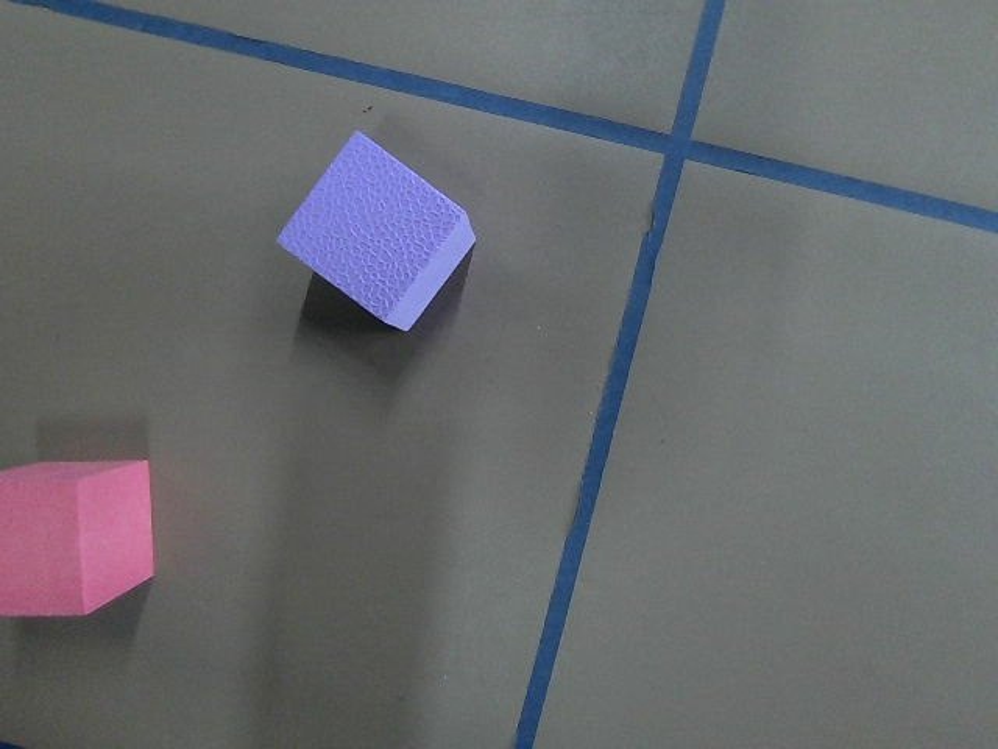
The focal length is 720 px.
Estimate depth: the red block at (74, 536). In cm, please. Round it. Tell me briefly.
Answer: The depth of the red block at (74, 536) is 31 cm.
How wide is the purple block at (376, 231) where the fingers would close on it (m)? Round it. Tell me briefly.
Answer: The purple block at (376, 231) has a width of 0.07 m.
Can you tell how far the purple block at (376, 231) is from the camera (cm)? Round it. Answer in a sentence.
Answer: Relative to the camera, the purple block at (376, 231) sits at a depth of 31 cm.
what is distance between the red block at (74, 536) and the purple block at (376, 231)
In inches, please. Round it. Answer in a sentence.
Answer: A string stretched from the red block at (74, 536) to the purple block at (376, 231) would measure 7 in.
